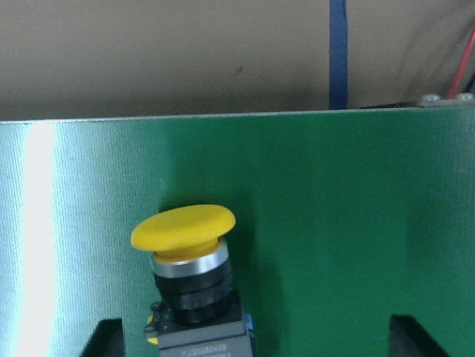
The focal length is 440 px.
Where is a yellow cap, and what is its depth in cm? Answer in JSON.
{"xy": [185, 233], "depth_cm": 16.1}
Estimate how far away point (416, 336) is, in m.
0.128
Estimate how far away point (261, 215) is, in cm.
18.3
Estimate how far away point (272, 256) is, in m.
0.185
